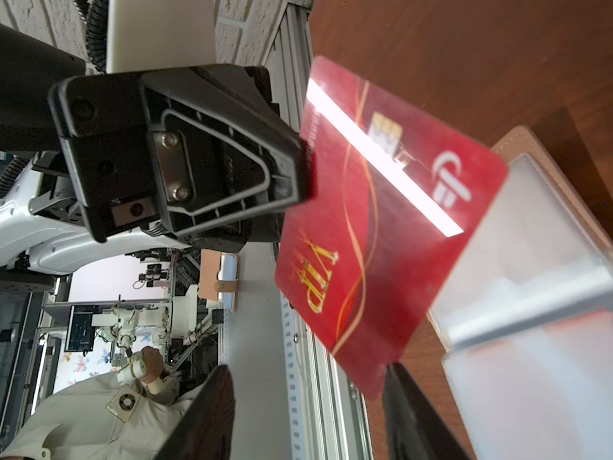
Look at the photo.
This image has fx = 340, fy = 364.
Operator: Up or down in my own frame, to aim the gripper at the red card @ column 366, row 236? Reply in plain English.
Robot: To aim directly at the red card @ column 366, row 236, the end effector must shift, in its own frame, up.
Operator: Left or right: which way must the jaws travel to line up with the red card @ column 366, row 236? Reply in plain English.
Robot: In this image, the red card @ column 366, row 236 sits on the gripper's right.
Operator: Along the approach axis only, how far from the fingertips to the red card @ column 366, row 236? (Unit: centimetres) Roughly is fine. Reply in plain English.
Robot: The forward distance from the fingertips along the gripper's axis to the red card @ column 366, row 236 is 3 cm.
